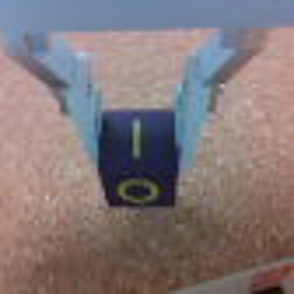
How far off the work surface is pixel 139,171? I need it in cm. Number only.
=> 6.4
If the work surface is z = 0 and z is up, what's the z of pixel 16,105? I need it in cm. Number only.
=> 0.0
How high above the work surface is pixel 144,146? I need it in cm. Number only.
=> 6.7
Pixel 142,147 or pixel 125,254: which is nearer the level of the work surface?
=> pixel 125,254
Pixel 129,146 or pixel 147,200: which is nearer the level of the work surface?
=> pixel 147,200
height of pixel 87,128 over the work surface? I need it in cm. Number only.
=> 8.4
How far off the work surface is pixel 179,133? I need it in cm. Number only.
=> 7.0
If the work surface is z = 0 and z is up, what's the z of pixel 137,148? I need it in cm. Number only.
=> 6.7
